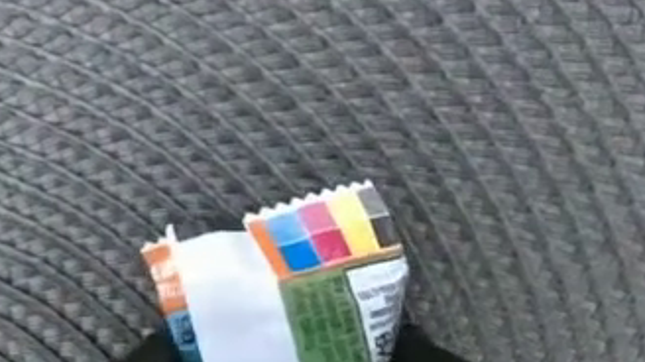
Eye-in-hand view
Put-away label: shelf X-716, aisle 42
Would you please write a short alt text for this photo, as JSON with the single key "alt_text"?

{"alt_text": "A colourful wrapper with a zigzag edge against a grey woven surface"}

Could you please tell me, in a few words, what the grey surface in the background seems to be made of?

Woven synthetic strands

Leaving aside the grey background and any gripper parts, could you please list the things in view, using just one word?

Wrapper

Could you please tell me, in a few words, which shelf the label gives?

Shelf X-716

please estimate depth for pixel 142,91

Roughly 10.7 centimetres.

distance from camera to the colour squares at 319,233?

Roughly 9.4 centimetres.

